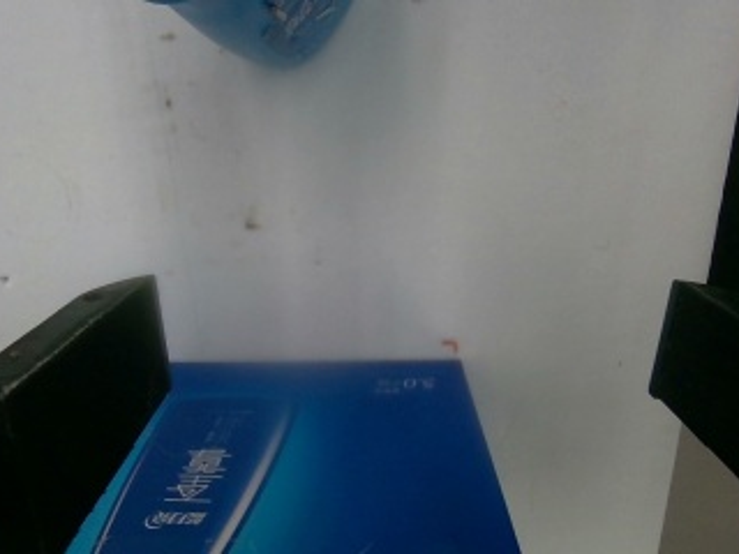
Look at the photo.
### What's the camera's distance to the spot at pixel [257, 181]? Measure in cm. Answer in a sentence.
It's roughly 27.1 centimeters from the lens.

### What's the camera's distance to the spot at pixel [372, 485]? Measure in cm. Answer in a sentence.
It's roughly 20.1 centimeters from the lens.

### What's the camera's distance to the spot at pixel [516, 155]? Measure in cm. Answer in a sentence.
It's roughly 26.6 centimeters from the lens.

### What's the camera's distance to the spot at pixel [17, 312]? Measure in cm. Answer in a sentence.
It's roughly 29.8 centimeters from the lens.

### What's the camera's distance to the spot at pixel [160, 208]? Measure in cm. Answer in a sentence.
It's roughly 27.6 centimeters from the lens.

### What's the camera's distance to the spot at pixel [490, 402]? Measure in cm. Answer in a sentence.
It's roughly 31.3 centimeters from the lens.

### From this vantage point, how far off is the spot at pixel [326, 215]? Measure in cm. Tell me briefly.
Close to 27.7 centimeters.

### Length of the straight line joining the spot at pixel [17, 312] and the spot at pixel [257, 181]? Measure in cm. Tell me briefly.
About 17.2 centimeters apart.

